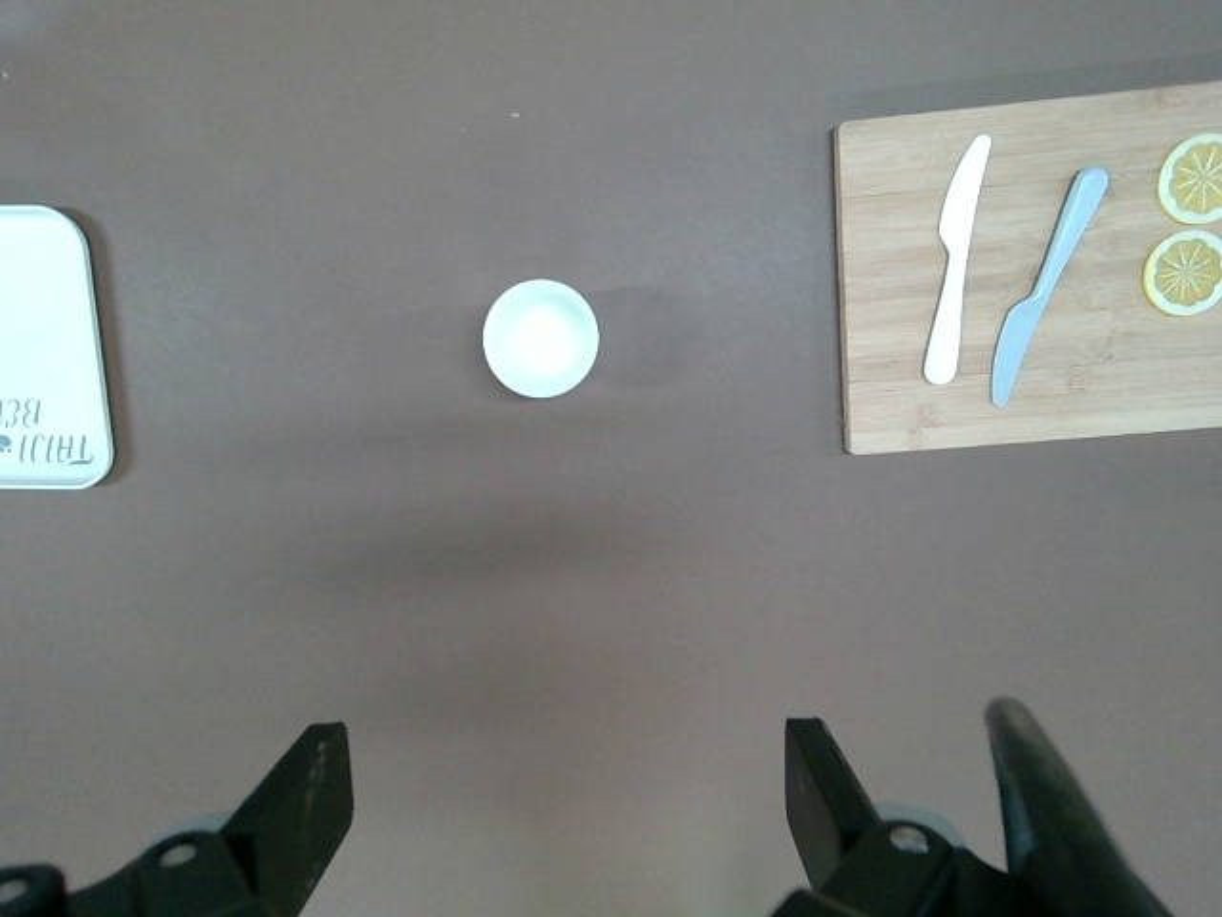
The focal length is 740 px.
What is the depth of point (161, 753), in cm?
64.4
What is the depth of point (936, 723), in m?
0.603
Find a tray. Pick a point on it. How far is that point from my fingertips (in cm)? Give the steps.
Where the fingertips would meet: at (566, 730), depth: about 16.4 cm
Tray: at (48, 346), depth: about 58.1 cm
Ahead = object depth - fingertip depth = 58.1 - 16.4 = 41.7 cm
Right of the fingertips: about -43.9 cm
Down from the fingertips: about -15.1 cm
Total distance = sqrt(ahead^2 + right^2 + down^2) = sqrt(41.7^2 + (-43.9)^2 + (-15.1)^2) = 62.4 cm
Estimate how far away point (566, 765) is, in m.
0.627
